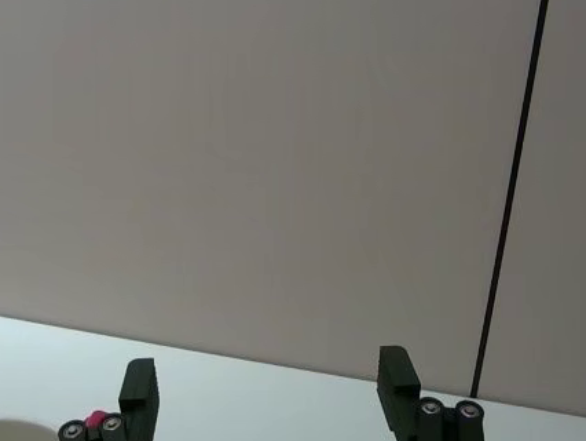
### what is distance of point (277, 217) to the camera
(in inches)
Depth: 17.3 inches.

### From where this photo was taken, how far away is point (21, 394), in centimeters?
About 41.6 centimeters.

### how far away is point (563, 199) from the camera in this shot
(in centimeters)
Looks like 39.0 centimeters.

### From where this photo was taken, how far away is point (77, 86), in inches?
I'd estimate 16.6 inches.

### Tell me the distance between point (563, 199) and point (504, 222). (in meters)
0.042 meters or so.

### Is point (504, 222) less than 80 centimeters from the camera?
yes

